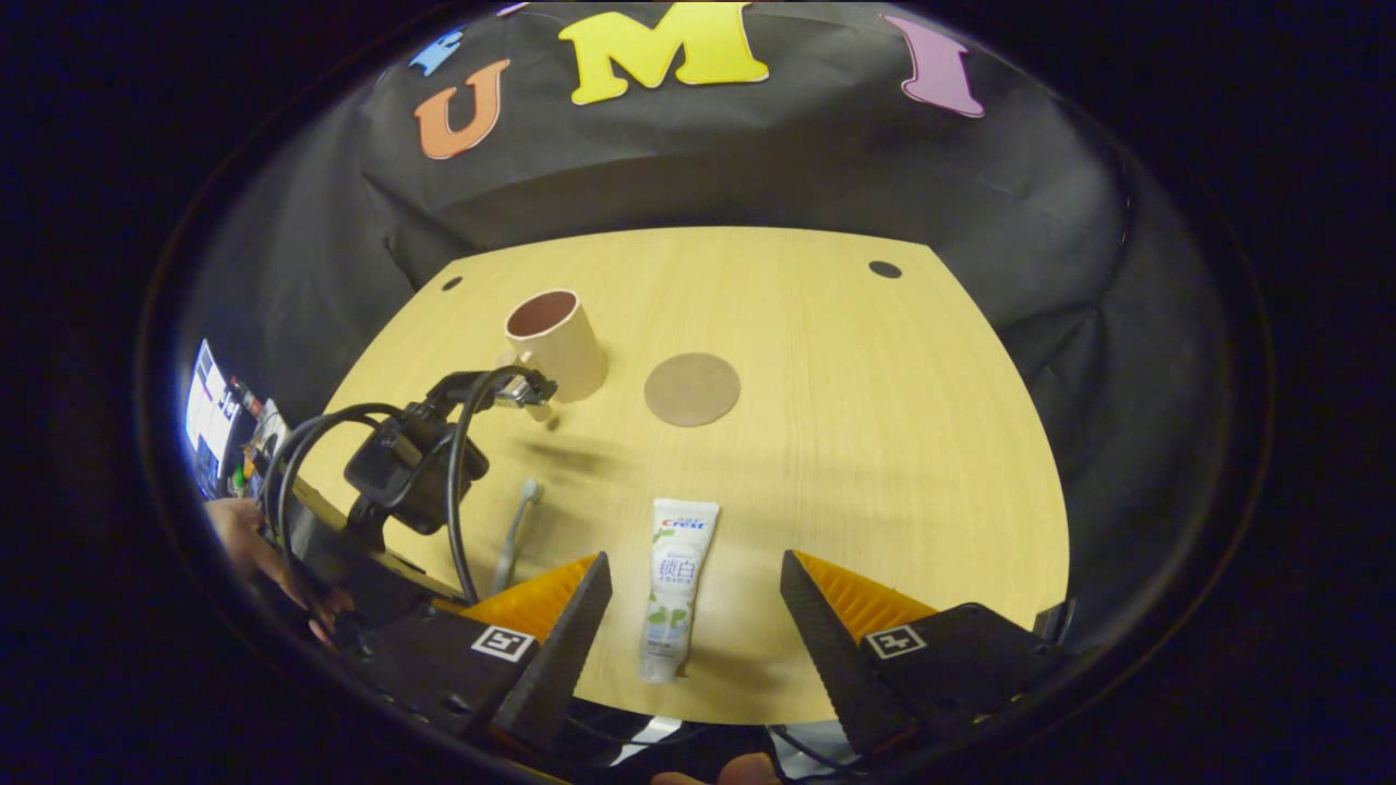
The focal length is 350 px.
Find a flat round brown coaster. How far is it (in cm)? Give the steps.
Pixel: (692, 389)
Endpoints: (644, 389), (741, 389)
Size in pixels = 741 - 644 = 97 px
Physical size ≈ 9.6 cm
Depth = focal length × physical size / size in pixels = 350 × 9.6 / 97 = 34.6 cm
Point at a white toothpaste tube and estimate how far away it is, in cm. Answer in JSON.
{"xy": [674, 589], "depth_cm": 20.3}
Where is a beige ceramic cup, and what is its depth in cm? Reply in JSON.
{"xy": [556, 343], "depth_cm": 28.7}
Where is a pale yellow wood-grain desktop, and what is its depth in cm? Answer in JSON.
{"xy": [873, 458], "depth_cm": 27.9}
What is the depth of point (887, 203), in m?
0.47
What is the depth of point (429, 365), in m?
0.41
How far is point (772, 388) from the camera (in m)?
0.34
